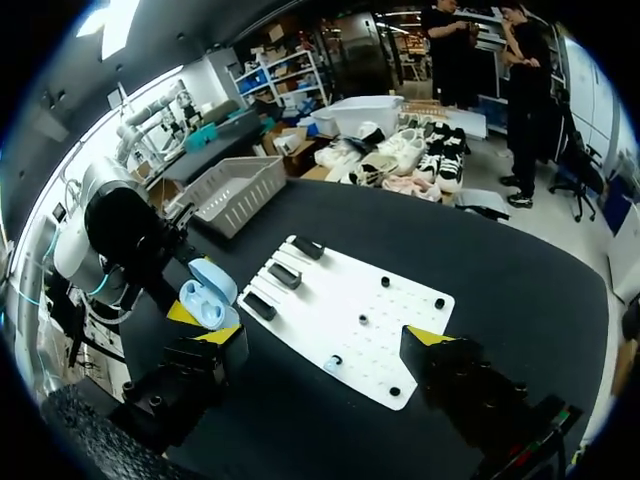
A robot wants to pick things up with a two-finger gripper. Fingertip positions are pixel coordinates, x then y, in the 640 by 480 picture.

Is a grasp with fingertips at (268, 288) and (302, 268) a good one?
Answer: Yes

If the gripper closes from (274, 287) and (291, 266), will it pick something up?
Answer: Yes

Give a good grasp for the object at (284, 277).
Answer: [[280, 290], [296, 269]]

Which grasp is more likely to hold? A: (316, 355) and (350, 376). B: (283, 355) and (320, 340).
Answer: A

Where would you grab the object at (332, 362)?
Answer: [[324, 356], [346, 369]]

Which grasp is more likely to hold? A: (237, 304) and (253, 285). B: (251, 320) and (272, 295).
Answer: B

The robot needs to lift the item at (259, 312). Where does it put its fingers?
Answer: [[255, 319], [271, 298]]

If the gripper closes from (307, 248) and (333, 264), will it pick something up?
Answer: No

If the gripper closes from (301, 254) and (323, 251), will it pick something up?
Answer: No

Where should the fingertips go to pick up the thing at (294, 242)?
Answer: [[302, 261], [318, 243]]

